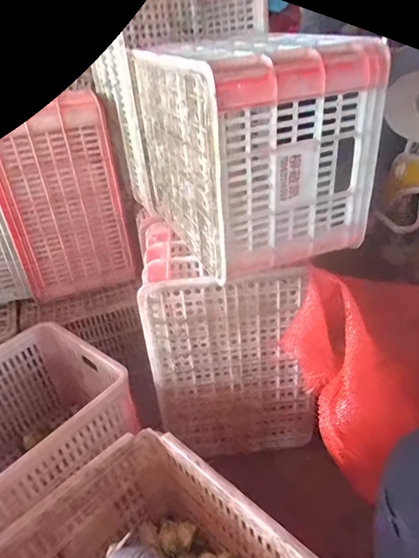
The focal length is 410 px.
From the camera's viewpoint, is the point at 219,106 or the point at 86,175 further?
the point at 86,175

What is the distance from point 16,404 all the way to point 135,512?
45.2 centimetres

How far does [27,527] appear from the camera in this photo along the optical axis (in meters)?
0.627

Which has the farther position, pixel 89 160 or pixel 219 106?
pixel 89 160

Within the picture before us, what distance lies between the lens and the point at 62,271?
1109 millimetres

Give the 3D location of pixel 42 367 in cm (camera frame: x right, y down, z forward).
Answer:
(-43.6, 23.2, 107.2)

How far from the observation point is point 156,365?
84.3cm

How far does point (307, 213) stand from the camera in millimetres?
702

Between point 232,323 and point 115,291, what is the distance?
0.489 metres

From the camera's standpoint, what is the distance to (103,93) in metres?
1.018

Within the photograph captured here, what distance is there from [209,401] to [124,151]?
0.645m

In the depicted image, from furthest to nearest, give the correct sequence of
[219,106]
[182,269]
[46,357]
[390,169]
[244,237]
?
1. [390,169]
2. [46,357]
3. [182,269]
4. [244,237]
5. [219,106]

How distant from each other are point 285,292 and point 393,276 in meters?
0.721

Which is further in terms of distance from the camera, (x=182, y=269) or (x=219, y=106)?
(x=182, y=269)

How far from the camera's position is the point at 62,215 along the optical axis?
3.436 ft

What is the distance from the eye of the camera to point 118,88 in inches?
36.56

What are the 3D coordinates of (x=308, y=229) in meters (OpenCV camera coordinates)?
(0.172, -0.087, 0.718)

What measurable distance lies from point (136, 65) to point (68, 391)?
0.836m

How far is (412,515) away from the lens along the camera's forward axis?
45.6cm

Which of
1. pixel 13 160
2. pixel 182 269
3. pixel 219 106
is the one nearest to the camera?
pixel 219 106

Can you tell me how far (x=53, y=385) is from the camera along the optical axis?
1104 millimetres

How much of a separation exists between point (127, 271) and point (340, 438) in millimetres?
725

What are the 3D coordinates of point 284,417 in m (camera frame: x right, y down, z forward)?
(0.174, 0.321, 0.948)
